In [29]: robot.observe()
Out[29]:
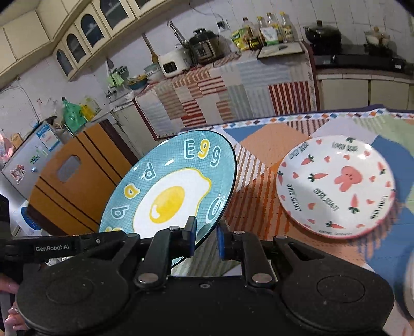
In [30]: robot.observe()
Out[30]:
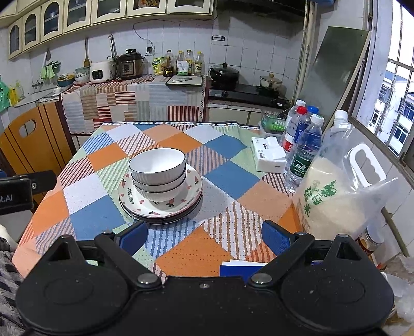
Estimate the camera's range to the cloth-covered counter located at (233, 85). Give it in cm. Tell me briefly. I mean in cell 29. 110 centimeters.
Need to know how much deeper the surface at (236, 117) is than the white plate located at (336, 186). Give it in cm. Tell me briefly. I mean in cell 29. Roughly 102 centimeters farther from the camera.
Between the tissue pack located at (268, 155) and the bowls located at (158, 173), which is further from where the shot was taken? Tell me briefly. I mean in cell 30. The tissue pack, it's more distant.
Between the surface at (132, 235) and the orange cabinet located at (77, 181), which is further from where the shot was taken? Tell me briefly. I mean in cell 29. The orange cabinet located at (77, 181).
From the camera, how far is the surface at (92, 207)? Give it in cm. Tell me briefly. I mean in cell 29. The surface at (92, 207) sits about 54 centimeters away.
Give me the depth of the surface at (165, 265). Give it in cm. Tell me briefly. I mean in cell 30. The surface at (165, 265) sits about 34 centimeters away.
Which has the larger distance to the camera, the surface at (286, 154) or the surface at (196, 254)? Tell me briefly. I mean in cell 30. The surface at (286, 154).
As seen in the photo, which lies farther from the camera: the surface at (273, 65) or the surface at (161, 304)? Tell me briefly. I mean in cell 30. the surface at (273, 65)
